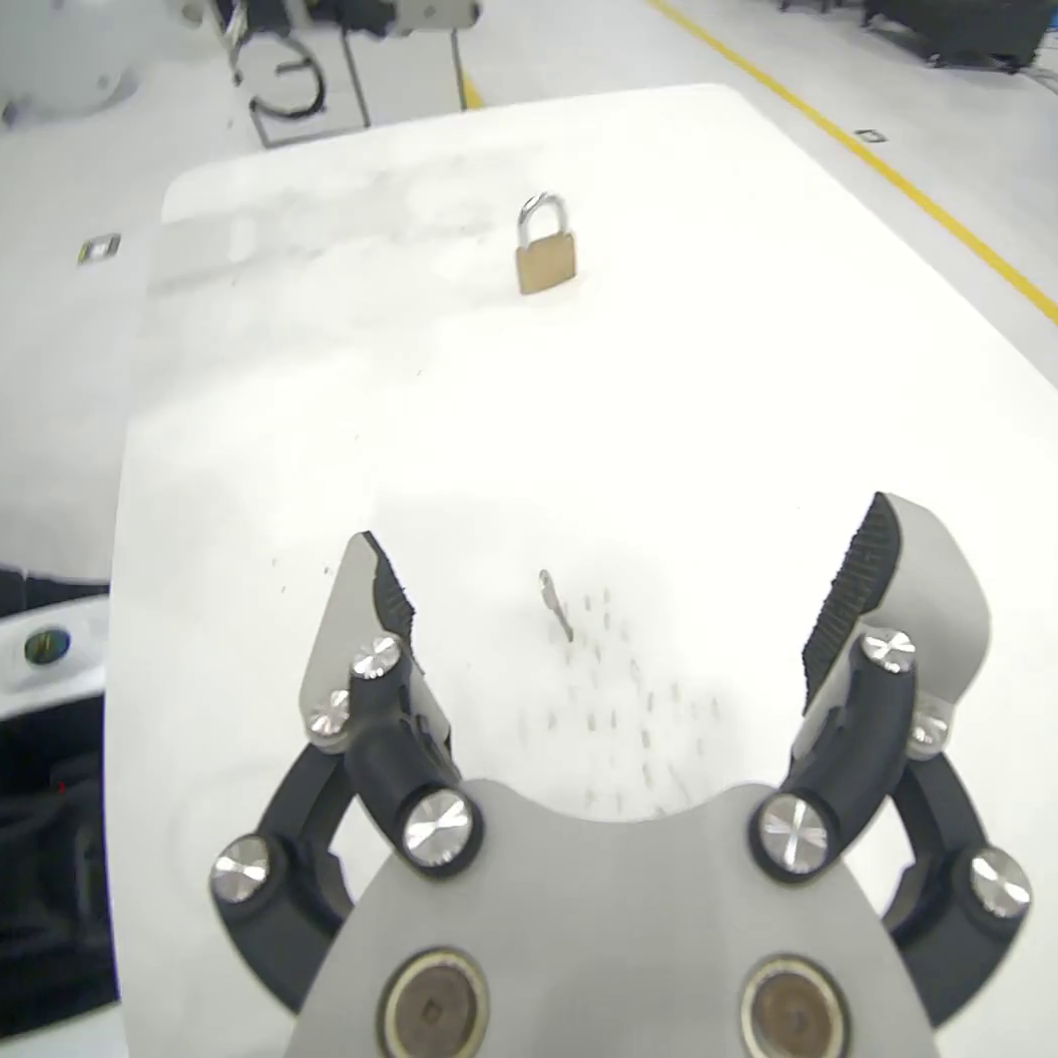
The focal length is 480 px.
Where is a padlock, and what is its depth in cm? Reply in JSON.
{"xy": [543, 262], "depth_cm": 34.0}
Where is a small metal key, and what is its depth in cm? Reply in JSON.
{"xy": [548, 585], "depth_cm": 23.7}
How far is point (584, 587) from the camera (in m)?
0.238
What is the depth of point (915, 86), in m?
2.347
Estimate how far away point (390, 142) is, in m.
0.460
